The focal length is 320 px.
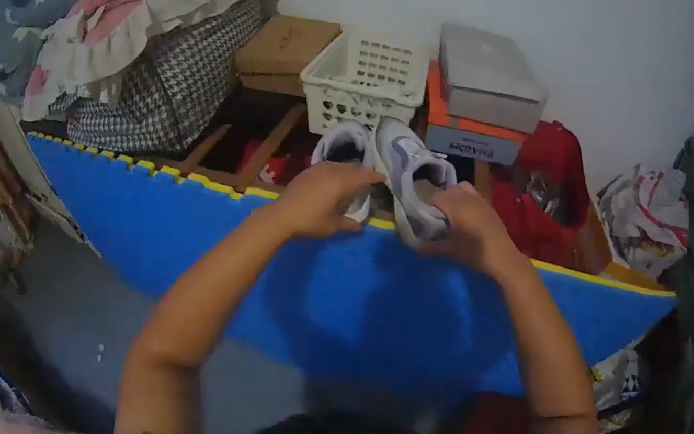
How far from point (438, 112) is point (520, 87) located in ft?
0.656

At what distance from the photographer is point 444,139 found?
716mm

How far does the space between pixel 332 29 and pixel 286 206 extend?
2.358 ft

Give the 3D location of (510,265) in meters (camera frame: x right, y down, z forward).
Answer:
(0.166, 0.049, 0.295)

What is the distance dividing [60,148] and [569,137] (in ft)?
4.975

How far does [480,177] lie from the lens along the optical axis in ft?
2.344

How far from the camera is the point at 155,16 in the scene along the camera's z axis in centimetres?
46.9

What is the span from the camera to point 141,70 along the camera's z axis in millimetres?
505

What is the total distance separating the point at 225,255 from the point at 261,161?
45.4 cm

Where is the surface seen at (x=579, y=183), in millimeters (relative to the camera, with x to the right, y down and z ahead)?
(698, -96, 778)

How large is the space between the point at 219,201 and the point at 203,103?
0.274 meters

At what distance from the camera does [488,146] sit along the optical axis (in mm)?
703

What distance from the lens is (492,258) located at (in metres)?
0.301

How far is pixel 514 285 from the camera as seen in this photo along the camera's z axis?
0.289 m

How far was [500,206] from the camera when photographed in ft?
2.881

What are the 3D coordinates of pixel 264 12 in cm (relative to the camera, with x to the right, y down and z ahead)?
(-24.4, -62.5, 82.3)

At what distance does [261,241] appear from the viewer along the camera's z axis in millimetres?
309
